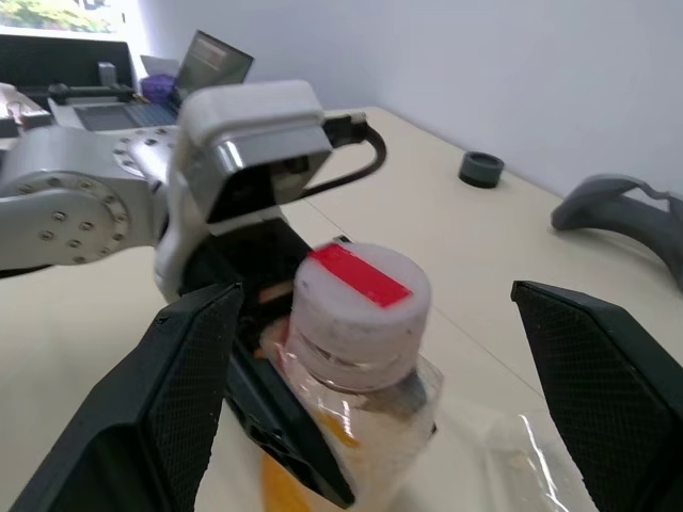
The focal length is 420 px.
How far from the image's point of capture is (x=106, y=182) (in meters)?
0.17

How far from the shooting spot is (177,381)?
0.07 m

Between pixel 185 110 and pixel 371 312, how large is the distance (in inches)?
2.98

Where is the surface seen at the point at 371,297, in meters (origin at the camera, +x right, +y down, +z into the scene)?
(0.009, 0.010, 0.108)

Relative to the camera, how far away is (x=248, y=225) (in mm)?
158

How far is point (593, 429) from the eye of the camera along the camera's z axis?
0.07 m

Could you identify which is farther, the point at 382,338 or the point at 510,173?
the point at 510,173

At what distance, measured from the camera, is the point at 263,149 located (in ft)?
0.39

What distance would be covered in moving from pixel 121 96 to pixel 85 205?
92.6cm

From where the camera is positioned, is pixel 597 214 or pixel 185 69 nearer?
pixel 597 214

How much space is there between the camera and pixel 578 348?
0.08m

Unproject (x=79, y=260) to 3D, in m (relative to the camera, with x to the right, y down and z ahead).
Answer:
(-0.119, 0.002, 0.195)

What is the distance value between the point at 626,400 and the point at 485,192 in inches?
22.24

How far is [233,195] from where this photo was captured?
0.416 feet

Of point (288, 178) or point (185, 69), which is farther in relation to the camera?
point (185, 69)

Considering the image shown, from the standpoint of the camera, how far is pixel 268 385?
118 mm

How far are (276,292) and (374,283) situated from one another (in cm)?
4.6

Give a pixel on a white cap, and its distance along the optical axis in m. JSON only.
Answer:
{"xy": [358, 300], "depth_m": 0.107}
